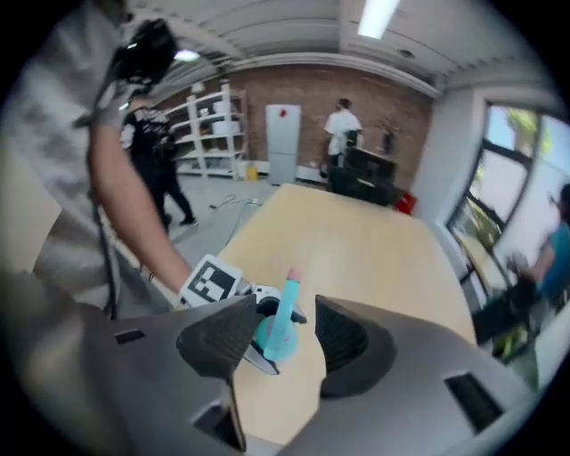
the spot at pixel [404, 175] depth (from camera) - 7.2 feet.
Euclidean distance the spot at pixel [210, 231] to the spot at pixel [395, 306] - 6.4 feet.
the spot at pixel [175, 220] depth (from camera) - 6.0 feet.
depth at the spot at pixel [395, 306] - 1.0 feet.
distance from camera to the spot at pixel [385, 295] - 1.1 feet.
